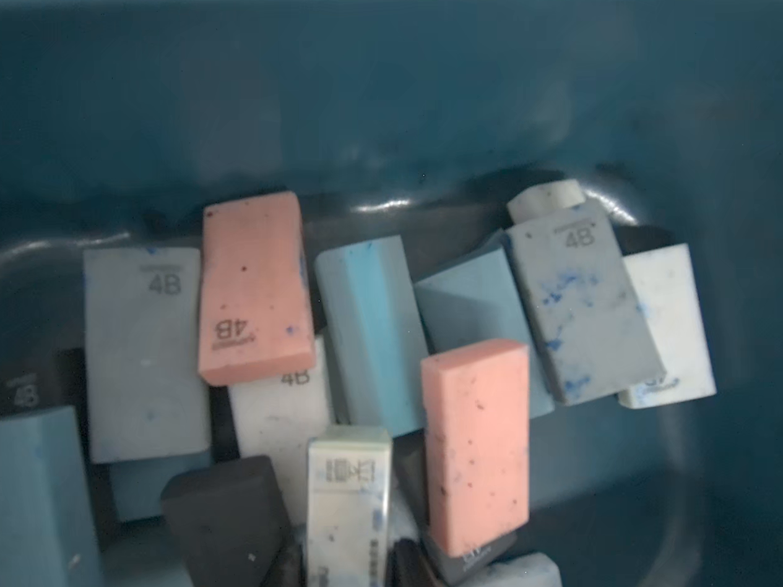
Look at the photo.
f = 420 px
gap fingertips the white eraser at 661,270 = 11.8 cm
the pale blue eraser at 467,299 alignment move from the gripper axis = right by 3.0 cm, up by 4.4 cm
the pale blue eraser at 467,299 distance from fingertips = 6.4 cm
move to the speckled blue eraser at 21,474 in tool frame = left by 6.5 cm, up by 2.5 cm, back by 0.1 cm
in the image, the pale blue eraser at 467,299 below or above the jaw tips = above
